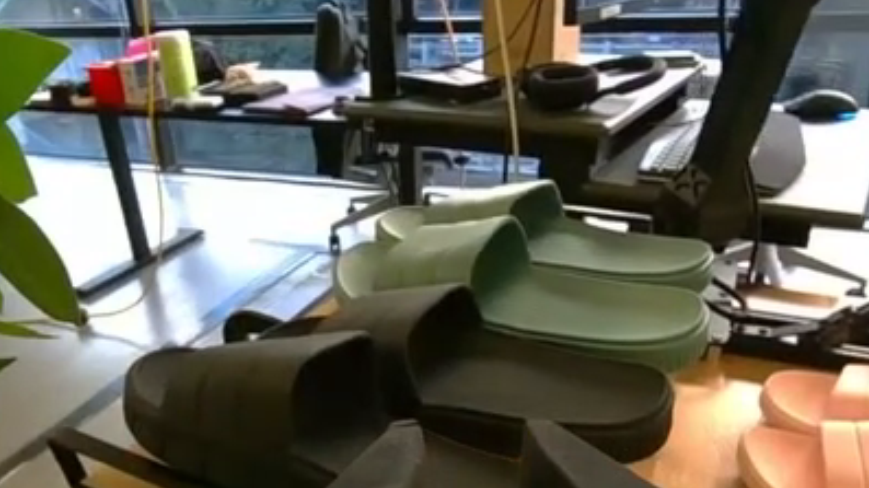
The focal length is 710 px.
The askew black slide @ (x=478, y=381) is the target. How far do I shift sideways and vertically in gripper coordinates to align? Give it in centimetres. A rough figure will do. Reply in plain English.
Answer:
In the gripper frame, pointing the fingers straight at the askew black slide @ (x=478, y=381) calls for a shift of 4 centimetres right and 10 centimetres down.
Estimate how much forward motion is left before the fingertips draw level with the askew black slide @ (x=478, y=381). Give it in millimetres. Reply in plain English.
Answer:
Ignoring sideways offset, the askew black slide @ (x=478, y=381) is ahead of the fingertips along the approach axis by 266 millimetres.
